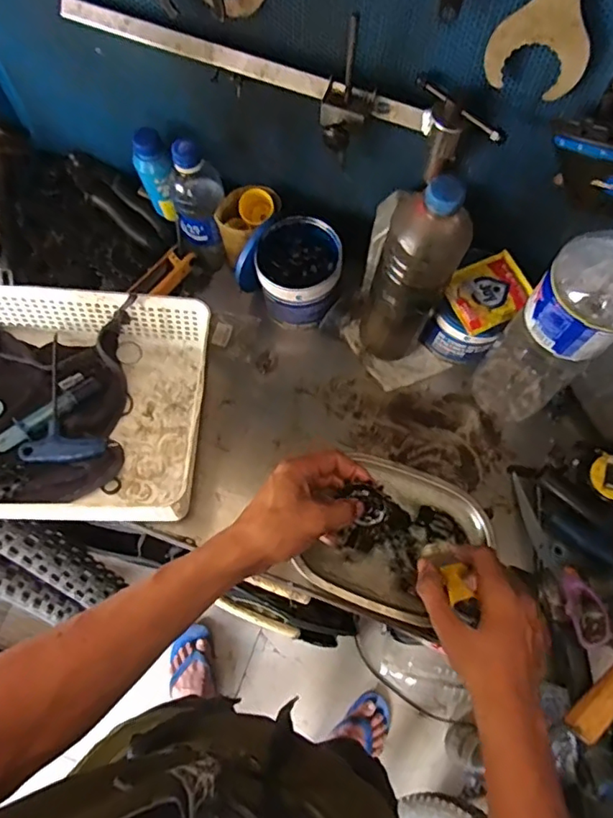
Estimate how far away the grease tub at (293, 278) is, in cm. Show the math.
Opposite edges: (298, 216), (298, 326)
Physical size ≈ 13.7 cm
Size in pixels = 326 − 216 = 110 px
Focal length ≈ 550 px
Depth = focal length × physical size ÷ size in pixels = 550 × 13.7 ÷ 110 = 68.5 cm
